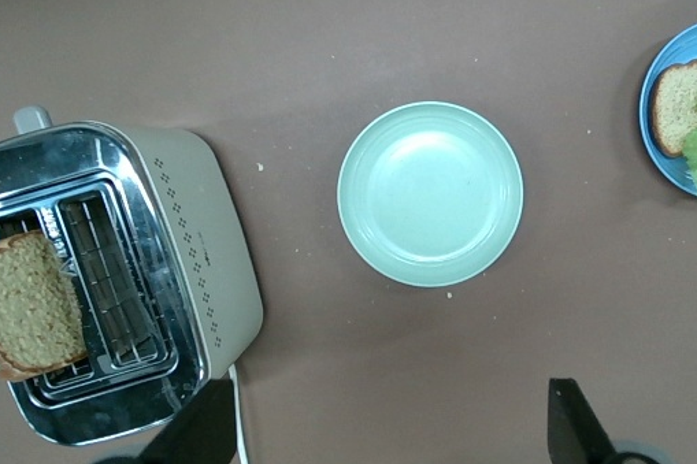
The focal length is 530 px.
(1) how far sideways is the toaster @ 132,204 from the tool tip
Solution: For the toaster: 22 centimeters to the left.
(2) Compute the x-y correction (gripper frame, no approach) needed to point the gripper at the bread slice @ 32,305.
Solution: It's 29 centimeters to the left and 5 centimeters down in the gripper's frame.
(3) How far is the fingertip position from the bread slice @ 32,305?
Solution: The gap is 37 centimeters.
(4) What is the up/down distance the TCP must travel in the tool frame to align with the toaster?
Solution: Target offset 3 centimeters up.
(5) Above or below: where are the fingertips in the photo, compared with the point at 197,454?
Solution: In the photo, the fingertips are above the point at 197,454.
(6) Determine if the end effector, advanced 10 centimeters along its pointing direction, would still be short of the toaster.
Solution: Yes.
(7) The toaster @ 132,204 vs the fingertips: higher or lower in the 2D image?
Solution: In the 2D image, the toaster @ 132,204 appears higher than the fingertips.
